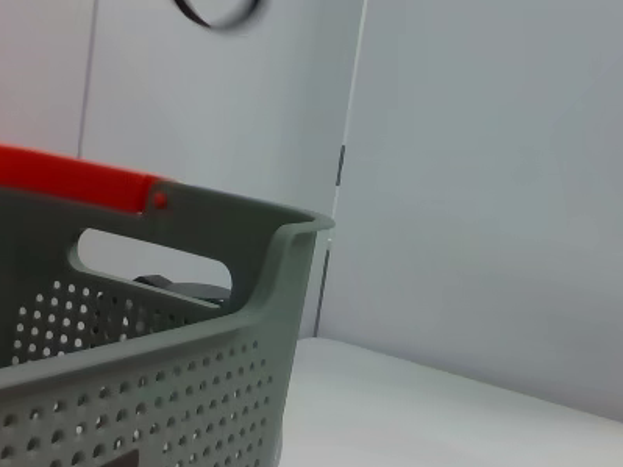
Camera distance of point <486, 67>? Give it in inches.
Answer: 35.8 inches
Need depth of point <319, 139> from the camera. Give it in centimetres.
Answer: 93.7 centimetres
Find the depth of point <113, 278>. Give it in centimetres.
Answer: 54.9 centimetres
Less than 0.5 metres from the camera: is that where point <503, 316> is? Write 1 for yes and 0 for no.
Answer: 0
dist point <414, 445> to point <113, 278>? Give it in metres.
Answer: 0.300 metres
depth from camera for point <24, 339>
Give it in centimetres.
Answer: 56.1 centimetres
